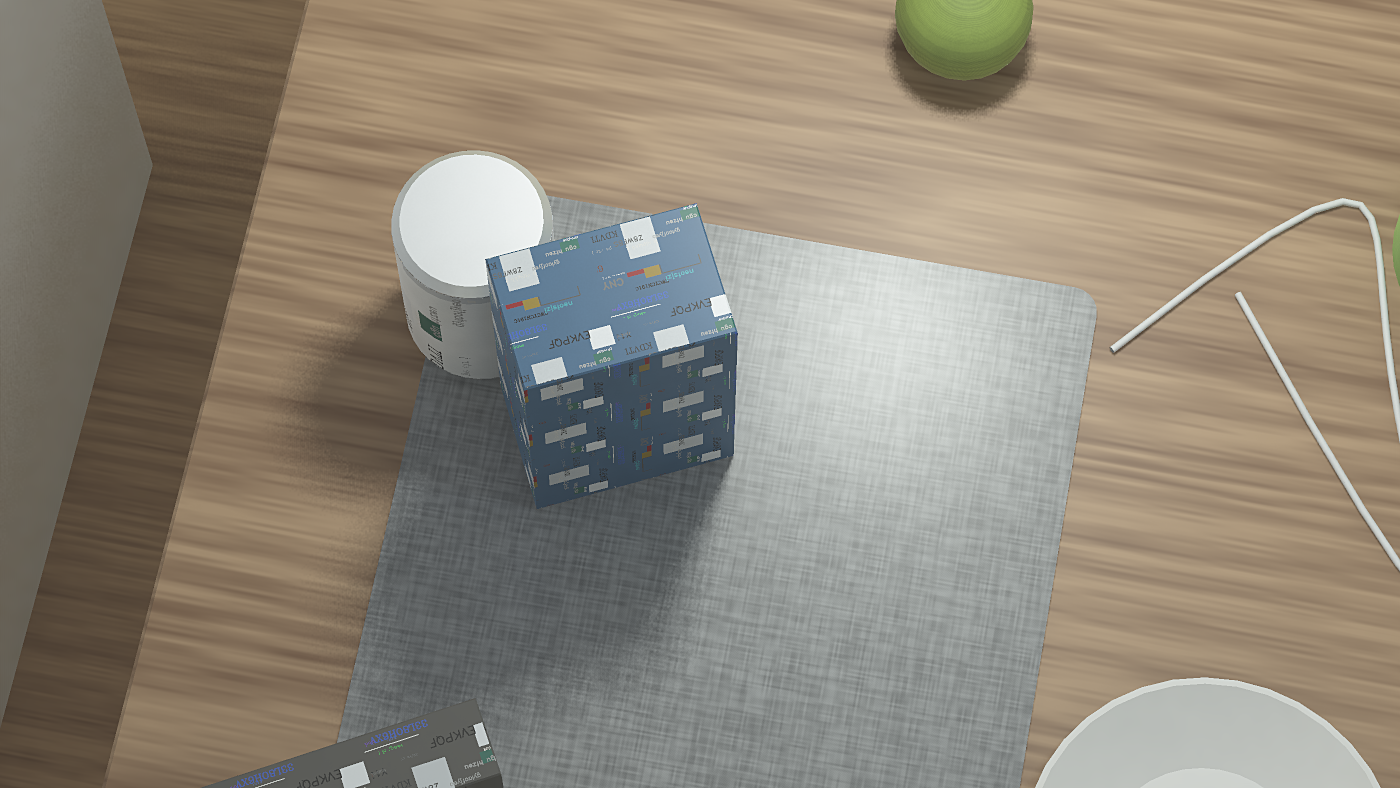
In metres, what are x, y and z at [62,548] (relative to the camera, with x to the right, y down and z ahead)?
(-0.428, 0.104, 2.601)

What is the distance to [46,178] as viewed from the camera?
7.901 ft

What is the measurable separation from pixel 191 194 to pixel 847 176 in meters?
0.898

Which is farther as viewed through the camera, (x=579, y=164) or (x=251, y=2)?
(x=251, y=2)

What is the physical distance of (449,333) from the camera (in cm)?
180.9

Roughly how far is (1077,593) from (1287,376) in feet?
0.495

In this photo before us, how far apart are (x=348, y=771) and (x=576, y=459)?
0.587 feet

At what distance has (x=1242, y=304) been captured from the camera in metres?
1.877

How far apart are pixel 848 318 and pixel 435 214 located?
0.731 feet

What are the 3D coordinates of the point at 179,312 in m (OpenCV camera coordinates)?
(-0.358, -0.056, 2.662)

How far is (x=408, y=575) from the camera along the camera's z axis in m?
1.827

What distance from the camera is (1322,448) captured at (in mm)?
1851

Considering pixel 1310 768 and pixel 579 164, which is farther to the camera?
pixel 579 164

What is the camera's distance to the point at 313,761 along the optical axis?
1.745 meters

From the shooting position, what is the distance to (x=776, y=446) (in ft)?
6.074

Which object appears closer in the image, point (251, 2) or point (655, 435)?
point (655, 435)

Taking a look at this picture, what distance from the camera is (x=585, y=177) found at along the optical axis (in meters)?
1.904
